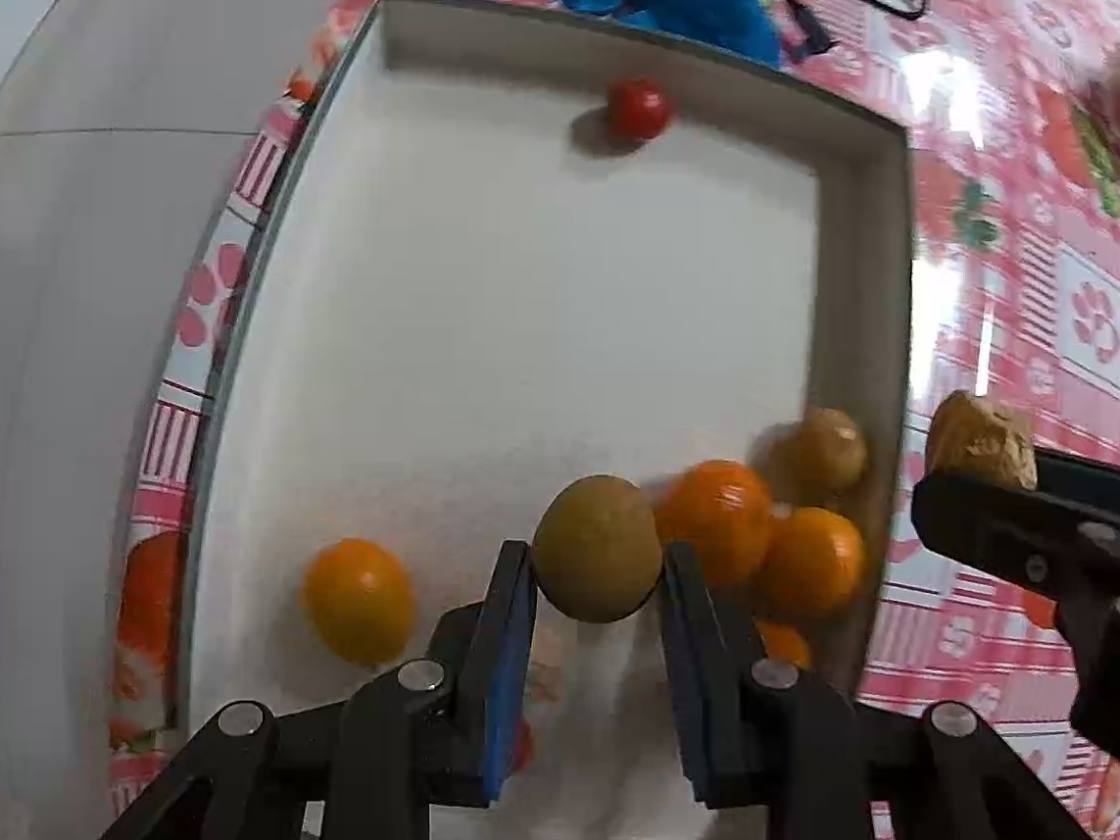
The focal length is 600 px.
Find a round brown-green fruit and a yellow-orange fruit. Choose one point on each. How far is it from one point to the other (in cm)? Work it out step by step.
Round brown-green fruit: pixel (600, 563), depth ≈ 10.9 cm
Yellow-orange fruit: pixel (360, 600), depth ≈ 15.3 cm
Offset across the image ≈ 7.1 cm
Depth offset = 15.3 − 10.9 = 4.4 cm
Distance = √(offset across the image² + depth offset²) = √(7.1² + 4.4²) = 8.4 cm
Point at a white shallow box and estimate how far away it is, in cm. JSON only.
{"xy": [511, 291], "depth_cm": 20.2}
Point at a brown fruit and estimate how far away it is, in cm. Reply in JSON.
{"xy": [825, 448], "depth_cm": 18.4}
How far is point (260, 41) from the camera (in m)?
0.370
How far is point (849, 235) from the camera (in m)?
0.221
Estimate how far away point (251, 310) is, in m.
0.161
